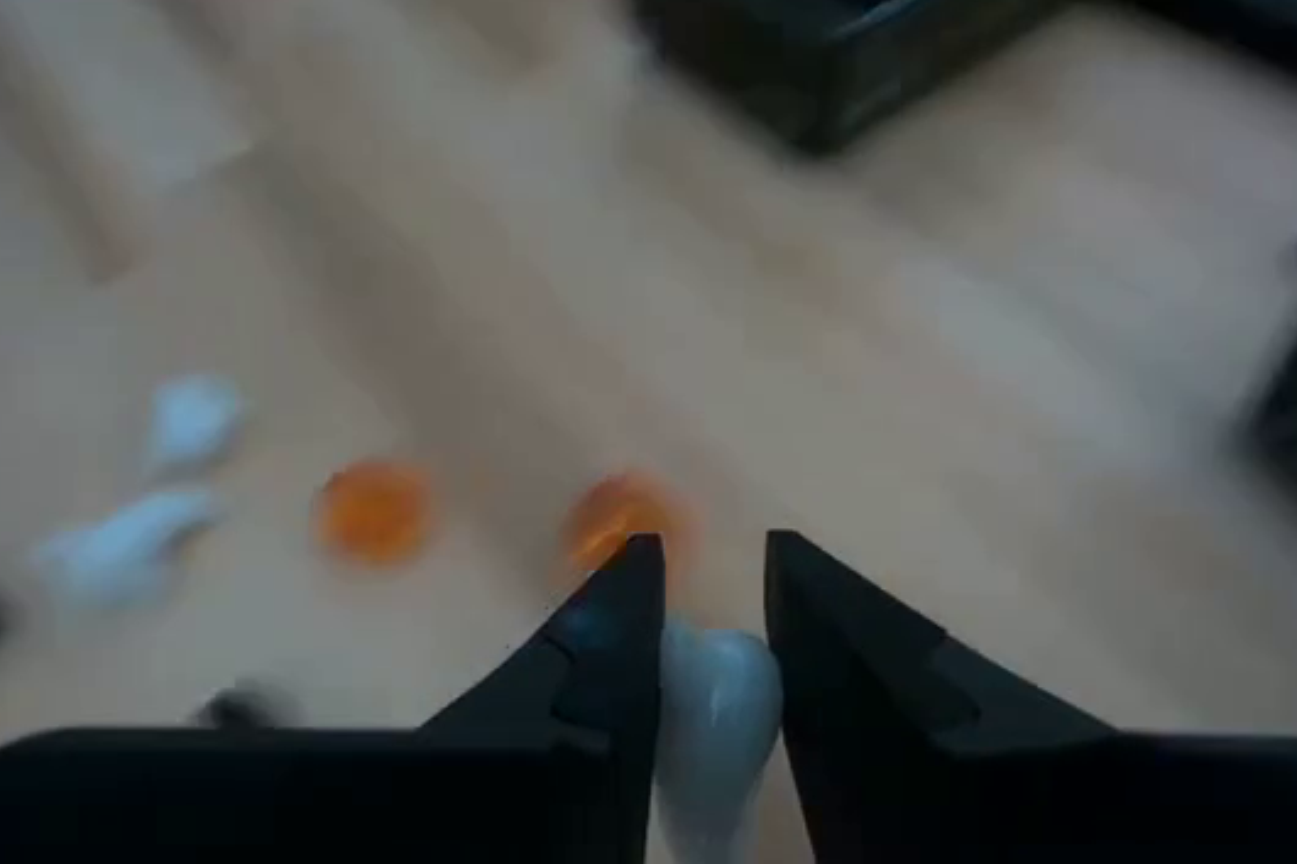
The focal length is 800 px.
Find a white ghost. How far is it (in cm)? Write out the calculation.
Position in the image: (106, 559)
Opposite edges: (120, 511), (158, 595)
Apparent span = sqrt((158 - 120)^2 + (595 - 511)^2) = 92 px
Actual span: about 2.1 cm
Depth = focal length * actual span / apparent span = 800 * 2.1 / 92 = 18.3 cm
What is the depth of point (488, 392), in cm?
20.0
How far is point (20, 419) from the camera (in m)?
0.204
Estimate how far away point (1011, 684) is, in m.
0.065
